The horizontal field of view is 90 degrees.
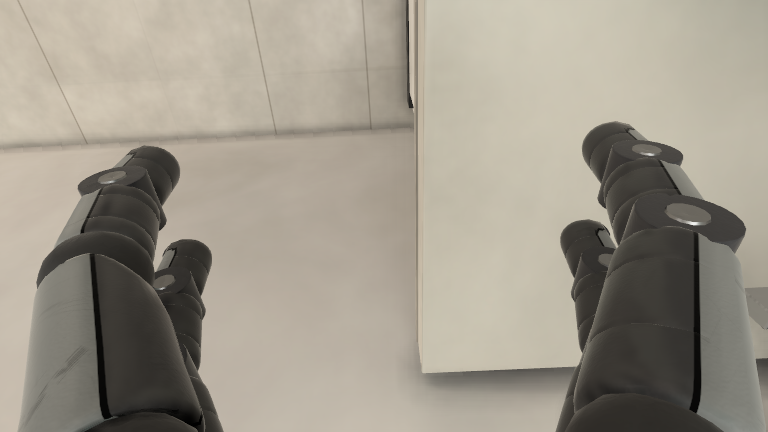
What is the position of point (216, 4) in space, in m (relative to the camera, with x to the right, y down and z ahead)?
(-0.444, -0.561, 1.019)

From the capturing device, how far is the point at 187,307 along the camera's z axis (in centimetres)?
11.5

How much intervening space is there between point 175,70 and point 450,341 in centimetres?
111.7

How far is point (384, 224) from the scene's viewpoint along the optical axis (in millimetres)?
741

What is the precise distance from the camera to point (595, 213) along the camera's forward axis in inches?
12.53

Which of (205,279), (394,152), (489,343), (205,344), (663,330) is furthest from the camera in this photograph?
(394,152)

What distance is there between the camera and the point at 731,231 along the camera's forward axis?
68 millimetres

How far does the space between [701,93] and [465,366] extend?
0.322m

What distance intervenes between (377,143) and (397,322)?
0.674 metres

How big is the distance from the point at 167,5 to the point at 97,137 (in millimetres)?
489

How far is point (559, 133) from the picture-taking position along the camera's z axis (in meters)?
0.281

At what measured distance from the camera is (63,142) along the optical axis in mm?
1214

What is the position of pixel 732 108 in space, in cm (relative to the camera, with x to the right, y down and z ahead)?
(24.8, -7.6, 27.3)

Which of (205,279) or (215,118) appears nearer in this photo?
(205,279)

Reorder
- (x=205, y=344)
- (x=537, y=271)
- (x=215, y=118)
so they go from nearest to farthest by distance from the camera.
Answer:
(x=537, y=271) → (x=205, y=344) → (x=215, y=118)

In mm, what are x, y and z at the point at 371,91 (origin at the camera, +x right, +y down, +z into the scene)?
(-37, -371, 1145)

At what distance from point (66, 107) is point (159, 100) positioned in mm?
284

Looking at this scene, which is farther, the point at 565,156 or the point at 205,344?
the point at 205,344

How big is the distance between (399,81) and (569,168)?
91.4 cm

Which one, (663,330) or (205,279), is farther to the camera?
(205,279)

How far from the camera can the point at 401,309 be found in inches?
21.70

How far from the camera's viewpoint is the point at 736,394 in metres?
0.043

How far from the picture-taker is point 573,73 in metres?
0.259
